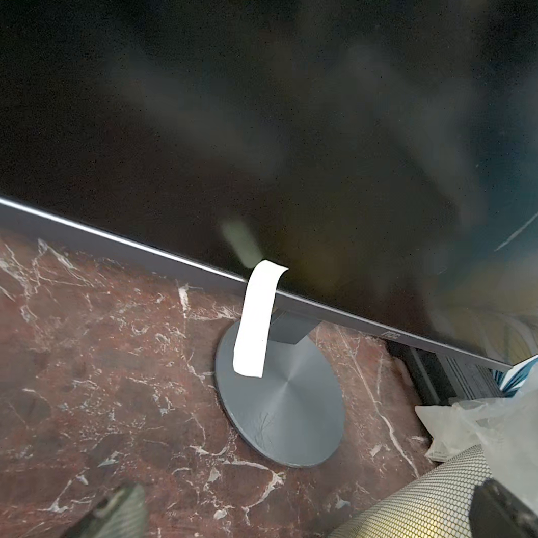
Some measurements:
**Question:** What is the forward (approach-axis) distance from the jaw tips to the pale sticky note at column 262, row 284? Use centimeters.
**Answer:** 13.8cm

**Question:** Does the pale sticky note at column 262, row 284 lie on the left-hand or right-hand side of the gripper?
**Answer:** left

